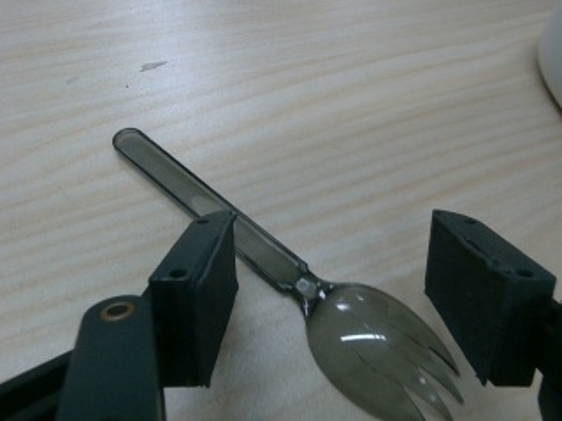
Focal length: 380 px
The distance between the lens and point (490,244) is 75 millimeters.
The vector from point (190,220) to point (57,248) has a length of 41 millimeters.
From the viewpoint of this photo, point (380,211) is 131 millimeters away.
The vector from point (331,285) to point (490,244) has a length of 52 millimeters.
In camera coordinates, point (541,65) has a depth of 164 millimeters.
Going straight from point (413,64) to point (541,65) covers 57 millimeters.
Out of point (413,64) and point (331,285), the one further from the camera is point (413,64).
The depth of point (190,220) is 128 millimeters.
